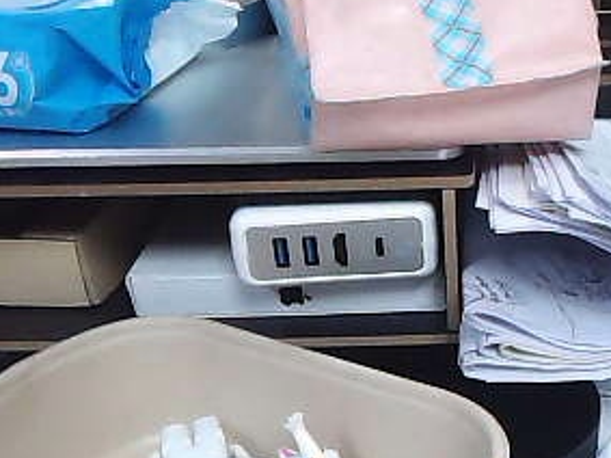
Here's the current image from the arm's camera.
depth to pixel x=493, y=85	33cm.
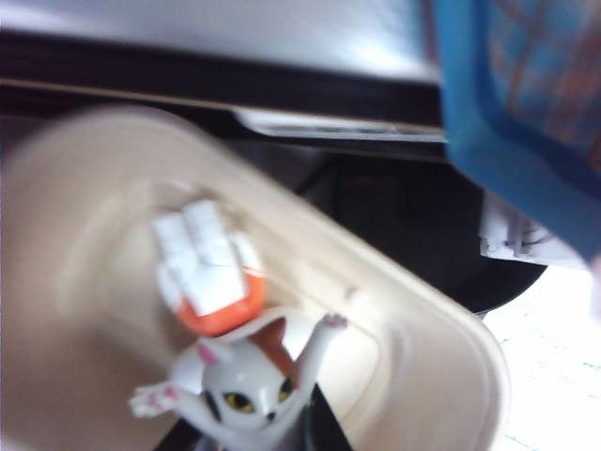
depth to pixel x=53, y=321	16cm.
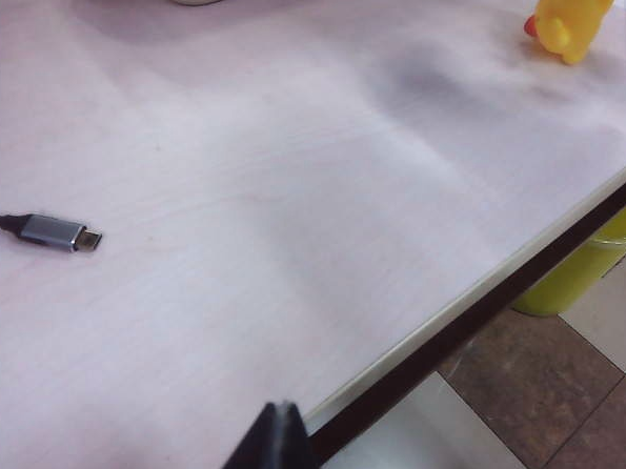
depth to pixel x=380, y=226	20cm.
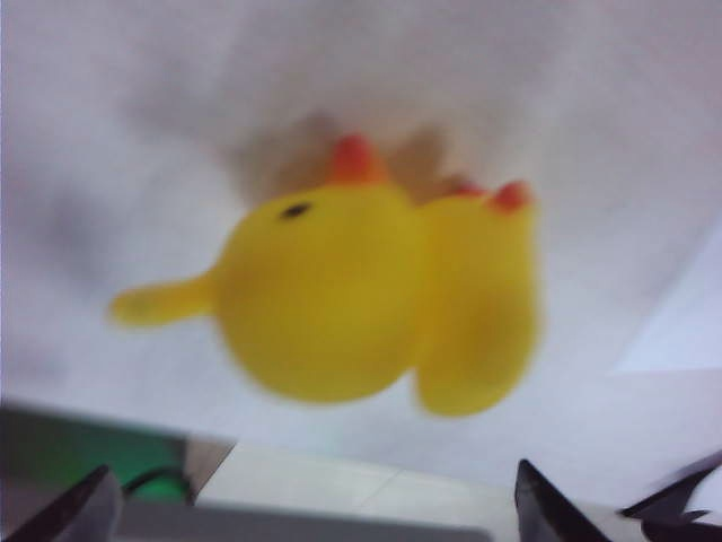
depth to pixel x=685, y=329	14cm.
